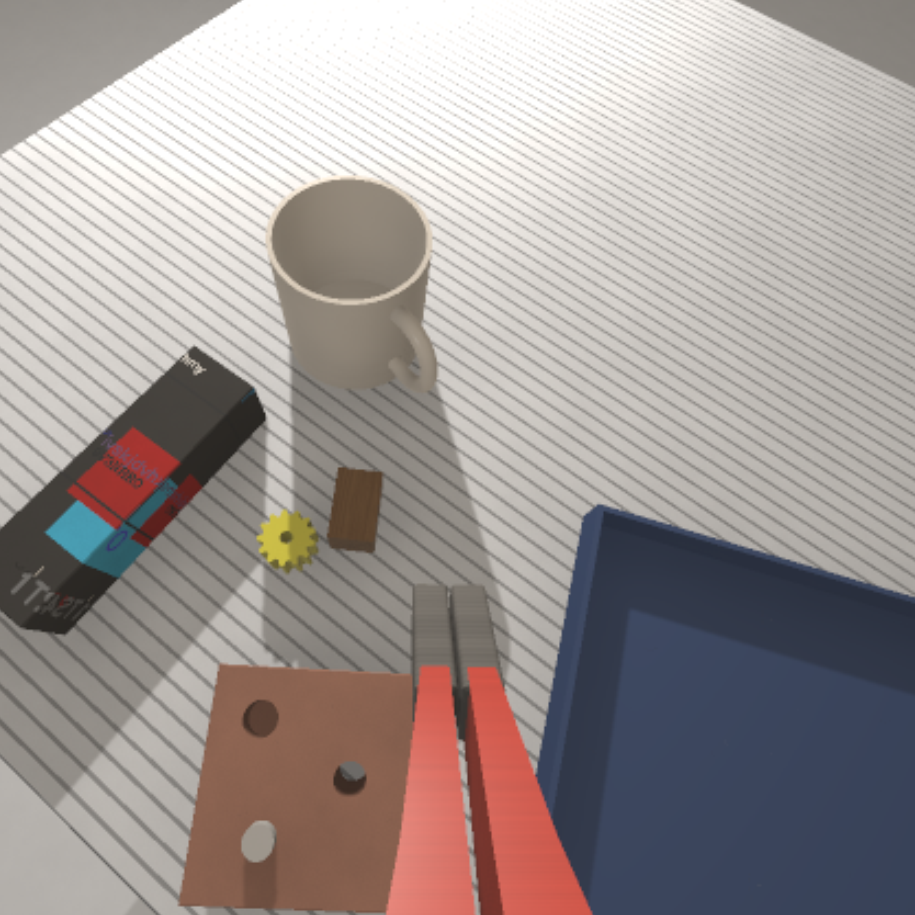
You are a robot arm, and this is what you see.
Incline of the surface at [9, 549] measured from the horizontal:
0°
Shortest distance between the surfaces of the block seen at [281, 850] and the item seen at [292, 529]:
5.1 centimetres
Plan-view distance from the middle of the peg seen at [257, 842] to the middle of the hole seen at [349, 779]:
4.2 centimetres
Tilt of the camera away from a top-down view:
24°
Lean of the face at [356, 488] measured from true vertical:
90°
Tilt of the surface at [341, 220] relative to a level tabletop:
90°
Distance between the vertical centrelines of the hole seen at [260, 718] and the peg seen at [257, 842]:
4.6 centimetres
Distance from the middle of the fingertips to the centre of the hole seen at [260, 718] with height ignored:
7.2 centimetres
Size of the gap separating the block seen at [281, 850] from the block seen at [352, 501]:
6.6 centimetres
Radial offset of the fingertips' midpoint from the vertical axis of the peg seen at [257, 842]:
9.8 centimetres
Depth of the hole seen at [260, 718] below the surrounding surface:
1.3 centimetres
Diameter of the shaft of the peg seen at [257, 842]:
1.3 centimetres
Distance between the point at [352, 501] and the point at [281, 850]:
16.2 centimetres
